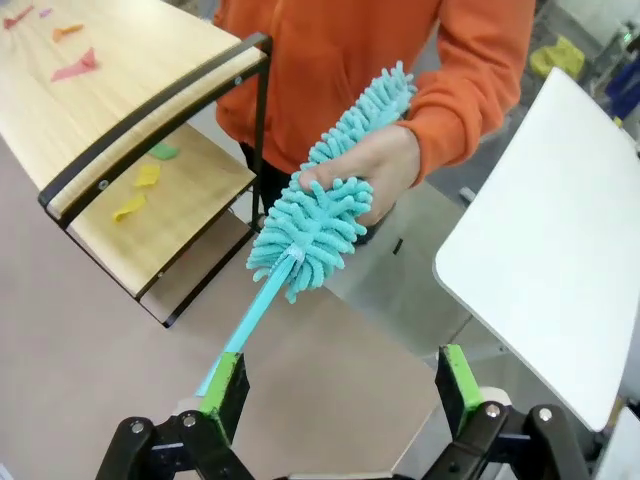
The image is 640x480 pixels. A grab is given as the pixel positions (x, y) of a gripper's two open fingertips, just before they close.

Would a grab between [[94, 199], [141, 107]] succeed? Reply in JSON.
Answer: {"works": false, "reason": "slips"}

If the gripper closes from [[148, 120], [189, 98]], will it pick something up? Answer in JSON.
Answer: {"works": false, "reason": "too_narrow"}

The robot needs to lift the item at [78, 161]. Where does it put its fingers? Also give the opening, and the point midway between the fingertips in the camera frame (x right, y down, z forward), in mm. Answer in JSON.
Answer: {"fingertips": [[144, 96], [189, 128]], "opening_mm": 49, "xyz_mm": [-103, -92, 216]}

